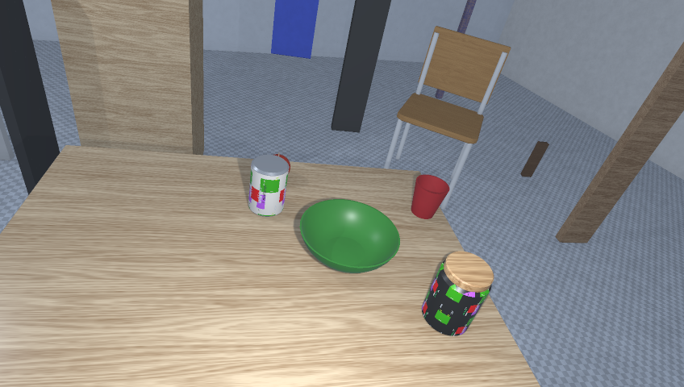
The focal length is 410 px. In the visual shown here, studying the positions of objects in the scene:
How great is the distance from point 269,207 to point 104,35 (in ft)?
3.78

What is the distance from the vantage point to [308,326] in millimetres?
643

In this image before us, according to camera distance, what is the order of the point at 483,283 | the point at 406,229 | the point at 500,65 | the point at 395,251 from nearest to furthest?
the point at 483,283 < the point at 395,251 < the point at 406,229 < the point at 500,65

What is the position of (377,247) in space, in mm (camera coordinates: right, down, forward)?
(71, 108, 804)

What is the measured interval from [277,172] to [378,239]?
0.24 m

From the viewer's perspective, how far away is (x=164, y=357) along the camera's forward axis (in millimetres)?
560

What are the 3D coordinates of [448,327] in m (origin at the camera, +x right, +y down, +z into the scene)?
(0.175, 0.220, 0.664)

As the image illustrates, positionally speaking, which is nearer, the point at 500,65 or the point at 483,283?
the point at 483,283

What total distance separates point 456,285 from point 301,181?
0.47 metres

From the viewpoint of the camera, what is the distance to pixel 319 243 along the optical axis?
79.5 centimetres

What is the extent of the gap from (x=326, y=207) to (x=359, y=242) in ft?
0.32

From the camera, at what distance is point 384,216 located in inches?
32.35

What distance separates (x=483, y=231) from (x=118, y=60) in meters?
1.90

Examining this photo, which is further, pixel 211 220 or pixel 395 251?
pixel 211 220

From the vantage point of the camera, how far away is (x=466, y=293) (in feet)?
2.03

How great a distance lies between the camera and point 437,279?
2.154ft

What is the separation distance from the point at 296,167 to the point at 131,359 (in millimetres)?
572

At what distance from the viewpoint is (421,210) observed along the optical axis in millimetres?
922

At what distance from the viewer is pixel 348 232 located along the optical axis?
2.747 feet

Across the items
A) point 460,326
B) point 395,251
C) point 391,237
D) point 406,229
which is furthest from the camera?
point 406,229

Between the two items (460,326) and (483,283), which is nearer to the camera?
(483,283)

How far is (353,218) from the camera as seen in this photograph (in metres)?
0.84

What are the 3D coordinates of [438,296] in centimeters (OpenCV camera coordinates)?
(15.5, 16.6, 65.3)
